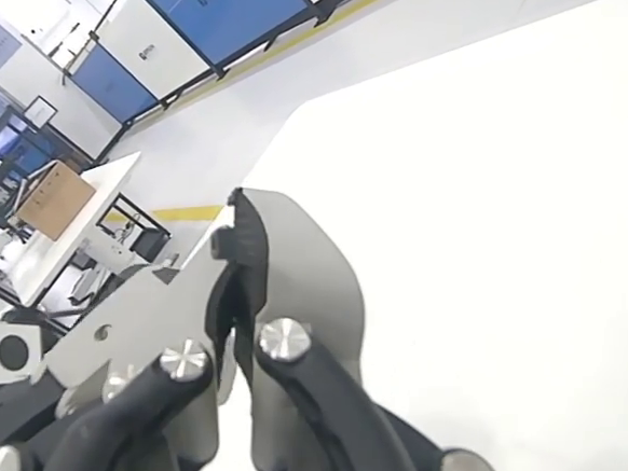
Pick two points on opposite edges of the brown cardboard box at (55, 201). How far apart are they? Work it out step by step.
Real span ~ 23.5 cm
Edge pixels: (35, 228), (77, 174)
Span in the image = sqrt((77 - 35)**2 + (228 - 174)**2) = 68 px
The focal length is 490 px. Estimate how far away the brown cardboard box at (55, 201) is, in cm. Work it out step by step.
Distance from the camera = focal length * real span / span in the image = 490 * 23.5 / 68 = 169.3 cm
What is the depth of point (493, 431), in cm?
23.8
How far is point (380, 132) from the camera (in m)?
0.495
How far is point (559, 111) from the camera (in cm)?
33.6
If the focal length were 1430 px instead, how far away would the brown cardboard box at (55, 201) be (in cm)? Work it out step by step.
Distance from the camera = focal length * real span / span in the image = 1430 * 23.5 / 68 = 494.2 cm
